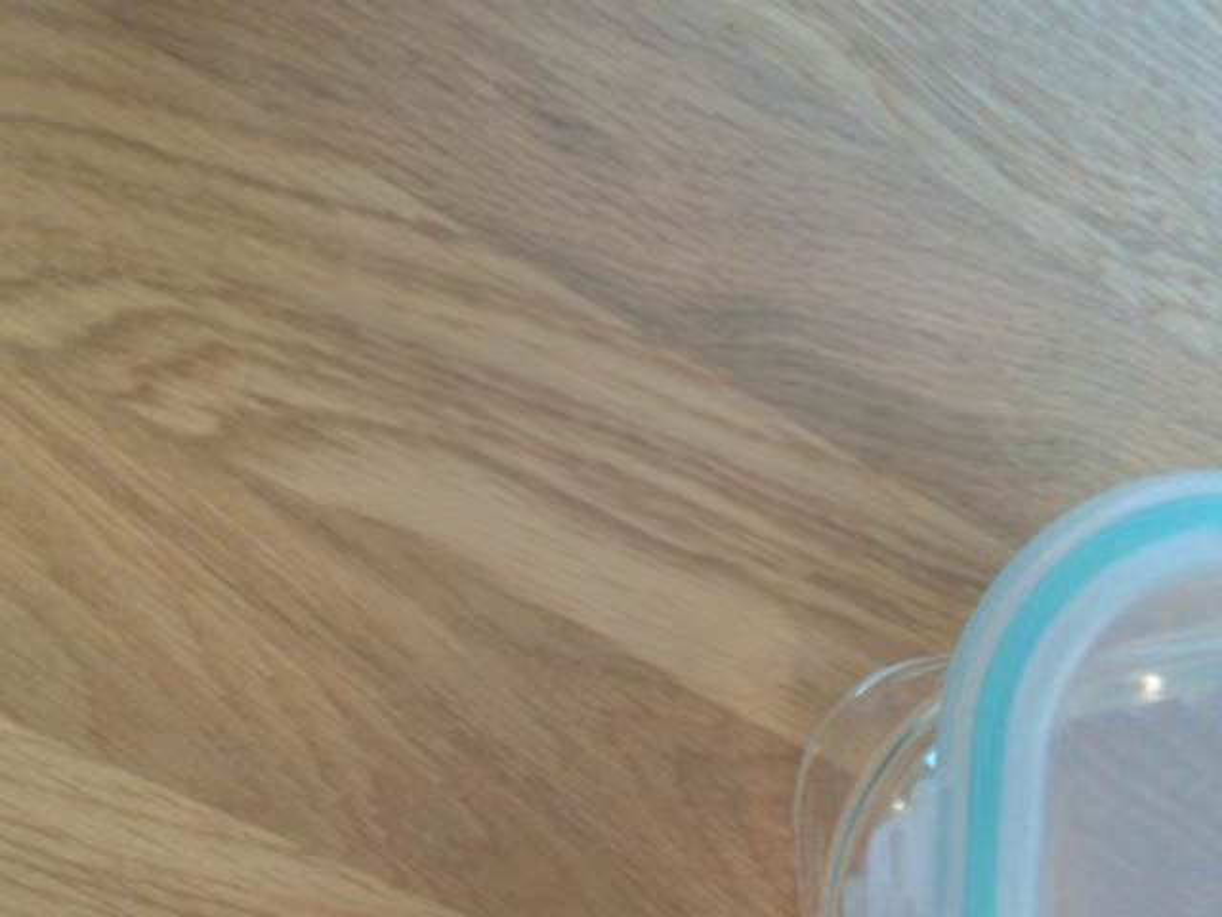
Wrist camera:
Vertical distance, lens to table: 18.7 centimeters
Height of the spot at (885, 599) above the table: 0.0 centimeters
